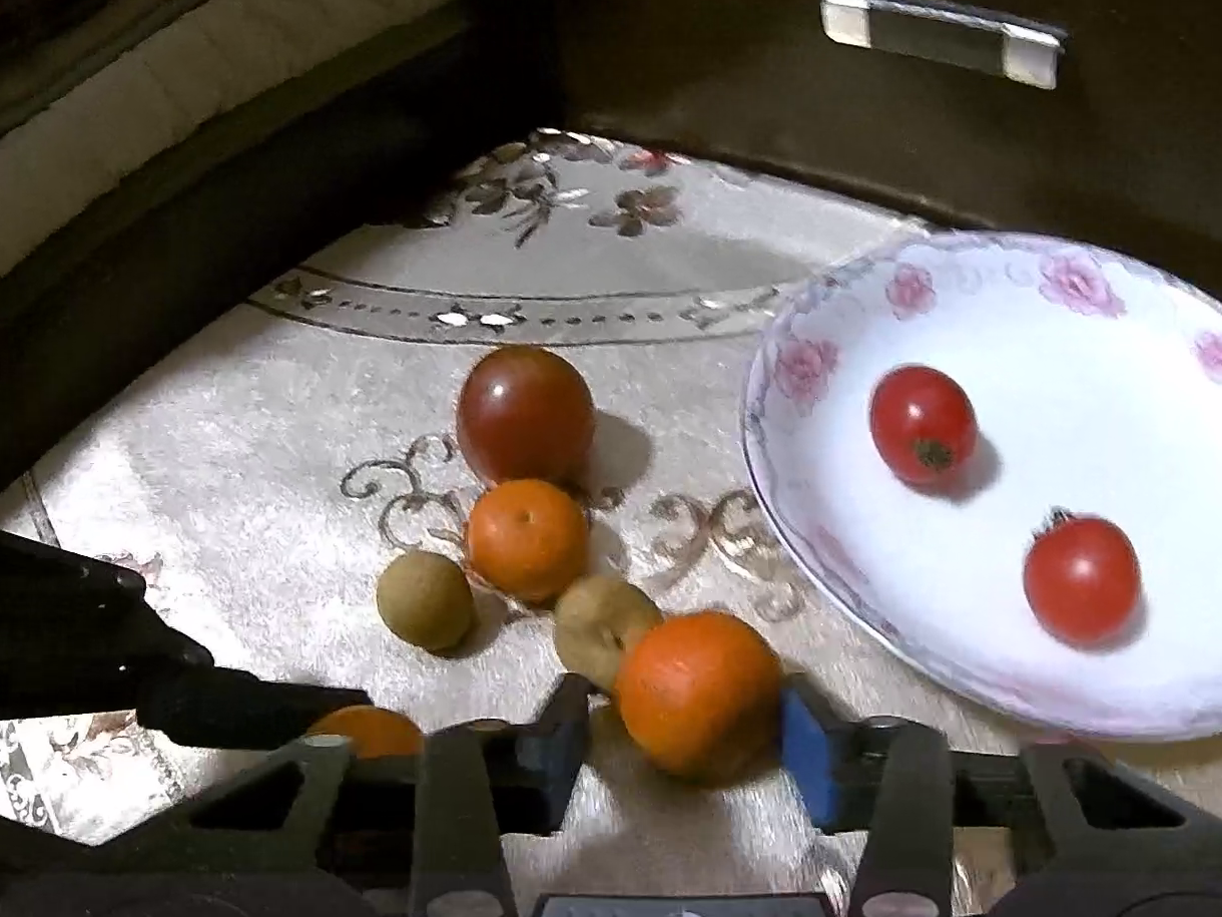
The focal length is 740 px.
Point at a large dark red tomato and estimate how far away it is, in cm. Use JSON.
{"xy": [524, 410], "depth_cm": 19.0}
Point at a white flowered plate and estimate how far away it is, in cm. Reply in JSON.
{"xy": [1120, 392], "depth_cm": 20.5}
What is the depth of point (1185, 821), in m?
0.062
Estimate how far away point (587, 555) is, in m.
0.189
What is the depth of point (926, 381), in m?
0.183
